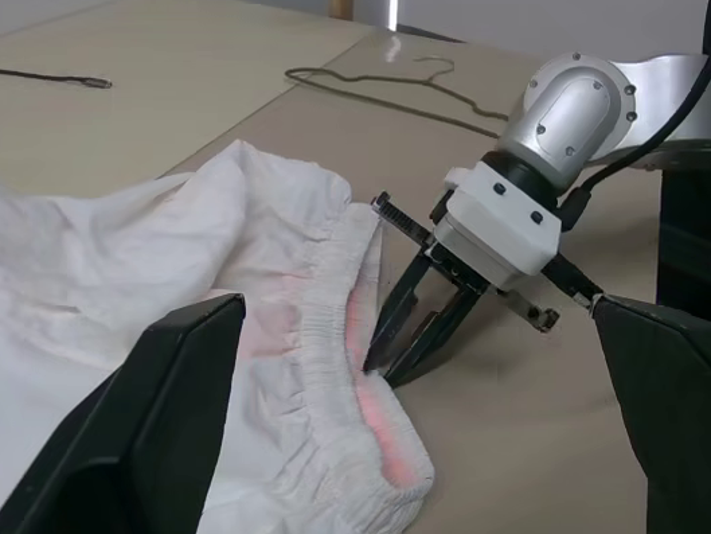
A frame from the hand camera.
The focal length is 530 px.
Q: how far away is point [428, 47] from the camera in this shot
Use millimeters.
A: 750 mm
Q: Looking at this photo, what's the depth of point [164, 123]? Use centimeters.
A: 52.9 cm
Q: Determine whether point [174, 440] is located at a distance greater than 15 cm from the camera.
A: no
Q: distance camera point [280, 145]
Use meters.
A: 0.500 m
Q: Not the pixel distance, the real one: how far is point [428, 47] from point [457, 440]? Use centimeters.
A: 63.7 cm
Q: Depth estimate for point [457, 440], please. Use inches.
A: 9.7 in
